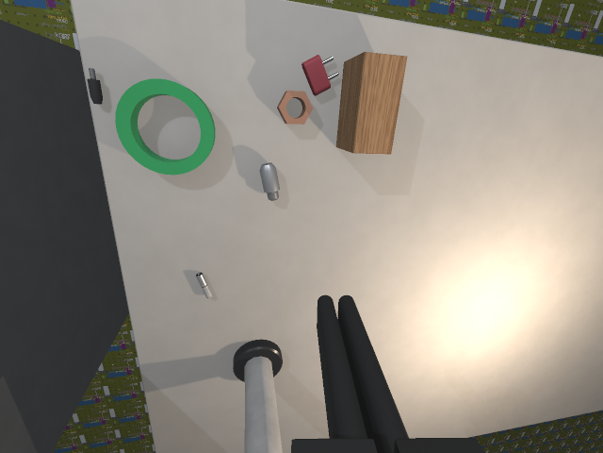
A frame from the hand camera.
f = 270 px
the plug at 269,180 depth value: 370 mm.
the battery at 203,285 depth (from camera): 423 mm.
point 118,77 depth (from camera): 313 mm.
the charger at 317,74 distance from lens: 342 mm.
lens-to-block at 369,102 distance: 314 mm.
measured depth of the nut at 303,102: 347 mm.
